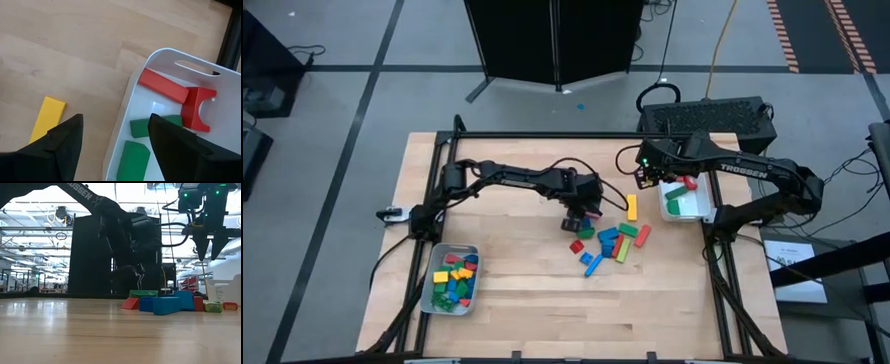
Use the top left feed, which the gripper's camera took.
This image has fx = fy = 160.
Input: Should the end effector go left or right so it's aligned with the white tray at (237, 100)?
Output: right
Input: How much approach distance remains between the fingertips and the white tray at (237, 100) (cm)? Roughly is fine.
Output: 9
